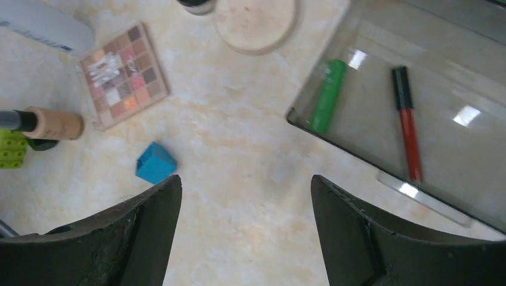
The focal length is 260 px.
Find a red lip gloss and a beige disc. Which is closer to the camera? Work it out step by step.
Red lip gloss: pixel (399, 71), depth ≈ 22.3 cm
Beige disc: pixel (255, 22), depth ≈ 26.5 cm
Depths: 22.3 < 26.5
Closer: red lip gloss
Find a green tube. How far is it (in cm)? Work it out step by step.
Position in the image: (336, 68)
Edge pixels: (317, 132), (338, 60)
Size in pixels = sqrt((338 - 317)^2 + (132 - 60)^2) = 75 px
True size ≈ 6.8 cm
Distance = focal length * true size / size in pixels = 260 * 6.8 / 75 = 23.6 cm
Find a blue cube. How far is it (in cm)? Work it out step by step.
Position in the image: (155, 161)
Edge pixels: (143, 179), (167, 151)
Size in pixels = sqrt((167 - 143)^2 + (179 - 151)^2) = 37 px
True size ≈ 3.9 cm
Distance = focal length * true size / size in pixels = 260 * 3.9 / 37 = 27.4 cm
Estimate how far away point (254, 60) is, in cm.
27.7
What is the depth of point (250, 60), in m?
0.278
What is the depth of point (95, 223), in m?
0.079
